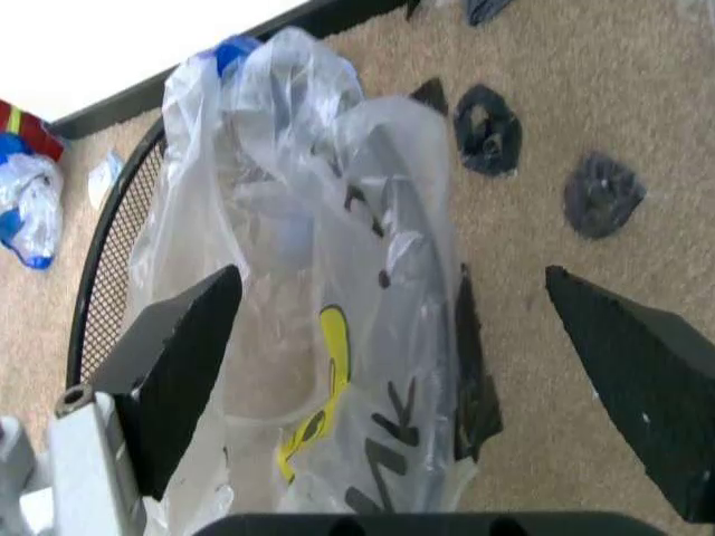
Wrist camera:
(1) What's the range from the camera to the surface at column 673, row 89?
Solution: 32.5 centimeters
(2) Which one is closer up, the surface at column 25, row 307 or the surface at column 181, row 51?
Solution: The surface at column 181, row 51
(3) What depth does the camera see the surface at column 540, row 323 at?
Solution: 35.3 centimeters
